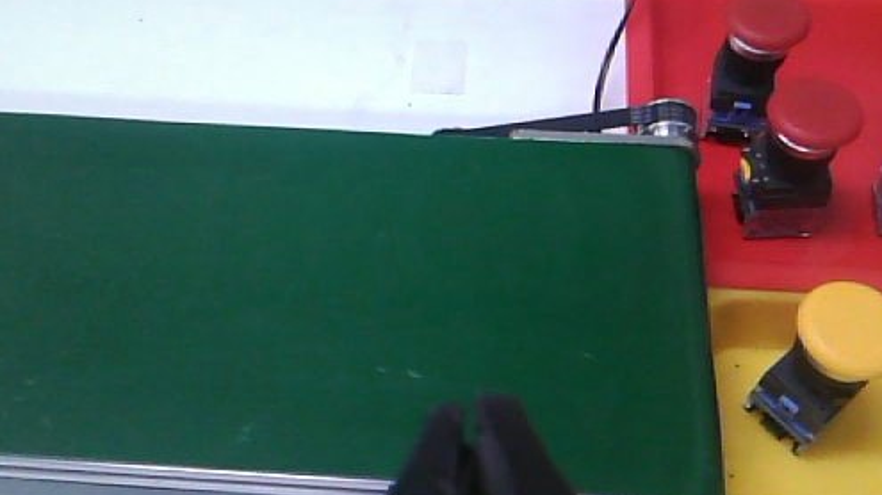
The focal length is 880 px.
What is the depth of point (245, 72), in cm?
48.7
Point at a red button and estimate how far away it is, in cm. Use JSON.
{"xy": [768, 18], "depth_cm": 39.4}
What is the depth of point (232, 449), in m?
0.297
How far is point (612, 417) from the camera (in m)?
0.302
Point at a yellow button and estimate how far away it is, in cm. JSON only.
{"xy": [852, 330], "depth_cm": 30.8}
